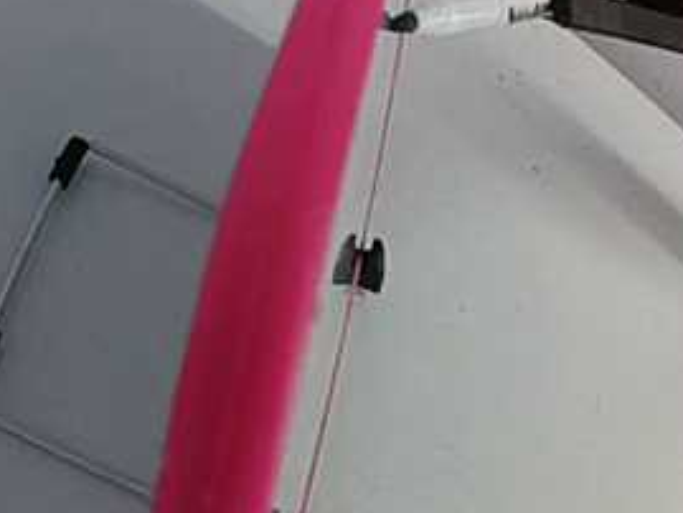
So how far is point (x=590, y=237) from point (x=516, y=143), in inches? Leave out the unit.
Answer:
3.3
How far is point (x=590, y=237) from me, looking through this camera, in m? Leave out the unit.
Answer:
0.594
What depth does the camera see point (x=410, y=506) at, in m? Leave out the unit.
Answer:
0.400
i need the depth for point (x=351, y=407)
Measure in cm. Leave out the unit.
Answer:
41.5
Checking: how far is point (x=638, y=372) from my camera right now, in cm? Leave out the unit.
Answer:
54.2
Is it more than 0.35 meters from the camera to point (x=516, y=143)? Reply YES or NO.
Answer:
YES
